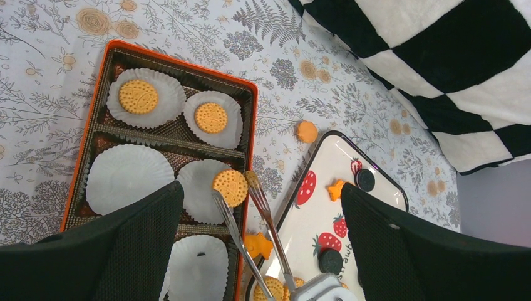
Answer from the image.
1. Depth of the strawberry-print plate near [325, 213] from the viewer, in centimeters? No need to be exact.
48 centimeters.
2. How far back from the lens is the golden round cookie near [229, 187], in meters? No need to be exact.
0.33 meters.
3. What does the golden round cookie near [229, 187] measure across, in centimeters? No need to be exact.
4 centimeters.
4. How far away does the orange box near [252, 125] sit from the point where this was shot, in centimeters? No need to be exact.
39 centimeters.
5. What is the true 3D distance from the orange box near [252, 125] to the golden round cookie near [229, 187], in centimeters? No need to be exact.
10 centimeters.
